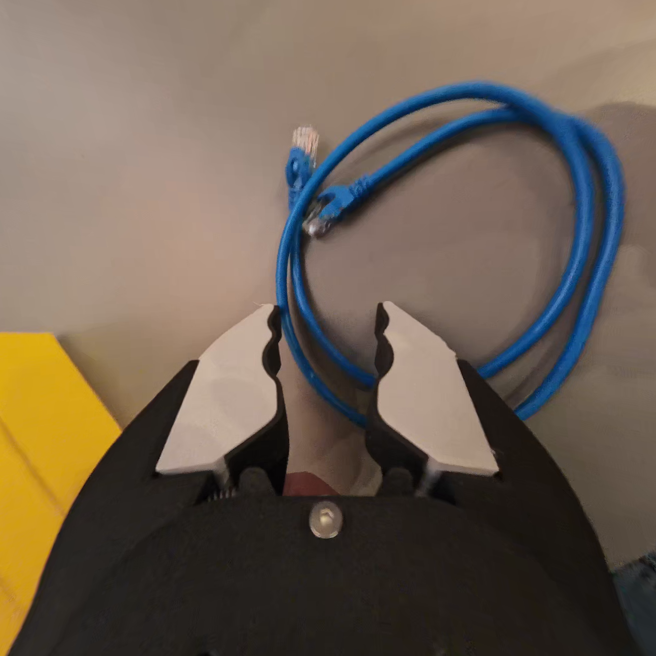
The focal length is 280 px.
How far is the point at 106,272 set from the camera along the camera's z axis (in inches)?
7.03

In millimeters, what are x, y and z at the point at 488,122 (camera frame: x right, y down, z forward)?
(73, -94, 126)

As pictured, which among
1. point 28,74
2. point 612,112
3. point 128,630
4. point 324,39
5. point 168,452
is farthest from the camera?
point 28,74

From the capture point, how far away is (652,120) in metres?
0.118

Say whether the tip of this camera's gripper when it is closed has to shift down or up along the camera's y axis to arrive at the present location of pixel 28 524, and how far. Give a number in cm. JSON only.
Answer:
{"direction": "down", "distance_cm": 9.0}

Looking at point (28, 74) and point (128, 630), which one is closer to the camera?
point (128, 630)

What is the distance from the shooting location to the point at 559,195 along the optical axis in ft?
0.417

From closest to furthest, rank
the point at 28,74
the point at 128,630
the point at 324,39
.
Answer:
the point at 128,630
the point at 324,39
the point at 28,74

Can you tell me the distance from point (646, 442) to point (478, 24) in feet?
0.685

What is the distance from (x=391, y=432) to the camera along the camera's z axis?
0.222 feet

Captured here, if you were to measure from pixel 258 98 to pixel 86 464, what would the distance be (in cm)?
21.6

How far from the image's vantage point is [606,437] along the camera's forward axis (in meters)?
0.129

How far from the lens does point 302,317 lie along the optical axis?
0.156 meters

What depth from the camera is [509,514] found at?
5.3 cm

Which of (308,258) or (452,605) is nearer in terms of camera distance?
(452,605)

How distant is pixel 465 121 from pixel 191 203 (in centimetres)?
15.0

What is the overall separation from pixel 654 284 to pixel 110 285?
0.957 ft

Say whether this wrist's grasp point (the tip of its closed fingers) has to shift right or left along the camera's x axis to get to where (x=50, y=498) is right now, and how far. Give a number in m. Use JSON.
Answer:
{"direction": "left", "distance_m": 0.124}

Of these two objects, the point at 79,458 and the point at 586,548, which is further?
the point at 79,458

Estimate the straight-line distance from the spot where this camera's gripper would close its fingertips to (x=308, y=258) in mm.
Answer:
32

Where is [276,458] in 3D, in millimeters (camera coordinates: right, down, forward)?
(-14, 36, 76)

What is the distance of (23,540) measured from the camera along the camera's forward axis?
10.7 centimetres

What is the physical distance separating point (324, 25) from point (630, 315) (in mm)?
206

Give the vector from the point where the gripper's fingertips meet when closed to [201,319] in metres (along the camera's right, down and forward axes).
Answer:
(-0.077, 0.005, 0.025)

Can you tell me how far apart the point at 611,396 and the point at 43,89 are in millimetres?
370

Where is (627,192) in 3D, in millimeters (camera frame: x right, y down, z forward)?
(133, -60, 122)

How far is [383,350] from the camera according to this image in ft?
0.323
